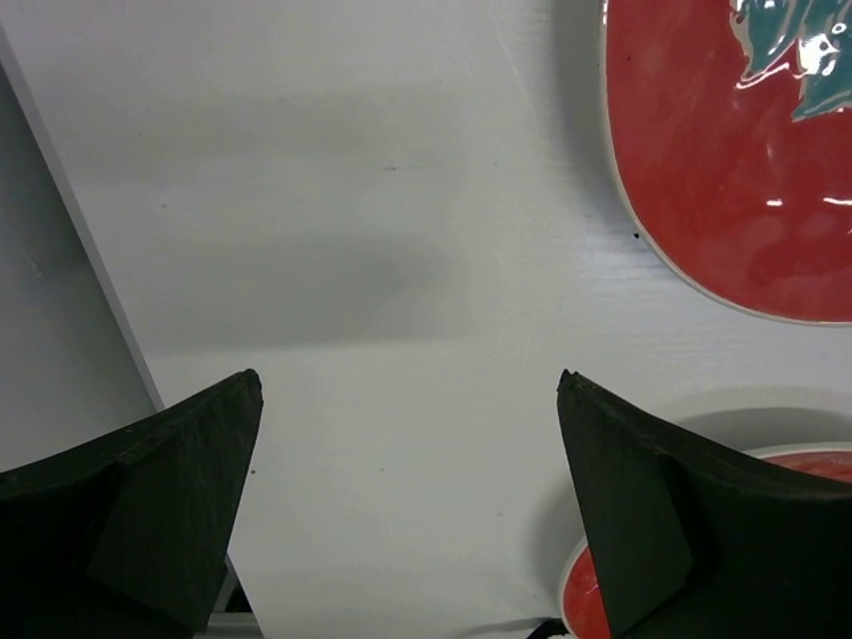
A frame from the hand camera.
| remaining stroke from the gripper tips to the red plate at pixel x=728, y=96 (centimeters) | 8 |
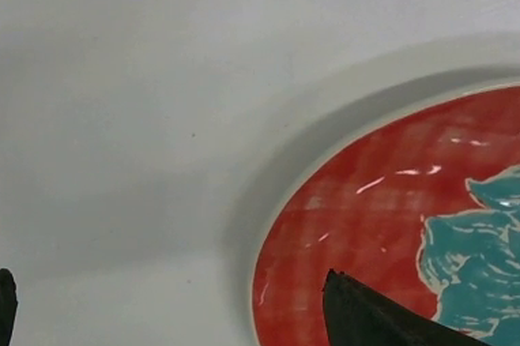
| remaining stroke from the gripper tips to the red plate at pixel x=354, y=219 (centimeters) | 7 |
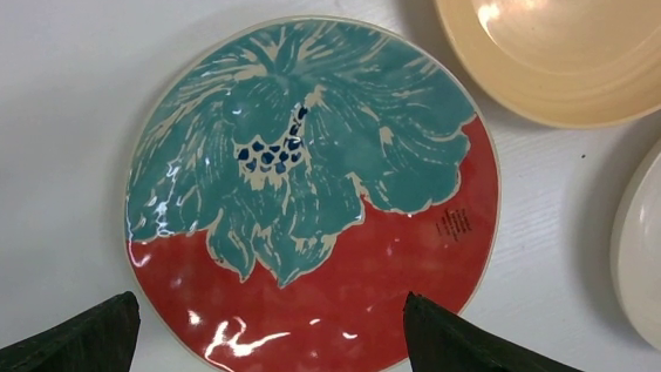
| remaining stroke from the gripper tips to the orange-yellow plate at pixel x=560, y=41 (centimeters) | 17 |
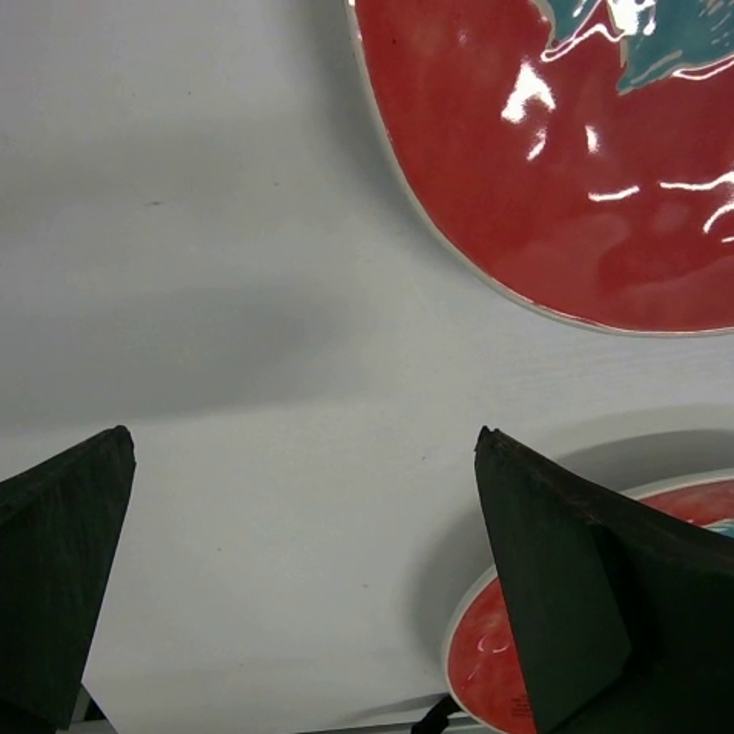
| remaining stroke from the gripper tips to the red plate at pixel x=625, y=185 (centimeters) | 7 |
